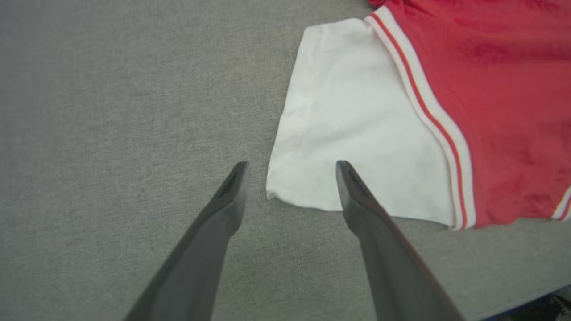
Question: Depth ordering question: the surface at 90,26 in front of the surface at 457,265 relative to the camera? Return a boolean.
Answer: false

Question: What's the camera's distance to the white sleeve at 352,133?
Answer: ~14.6 cm

Question: Quick one: depth of the surface at 376,172?
Answer: ~14.3 cm

Question: Where along the depth axis is the surface at 306,182, counting from the camera?
Answer: ~14.3 cm

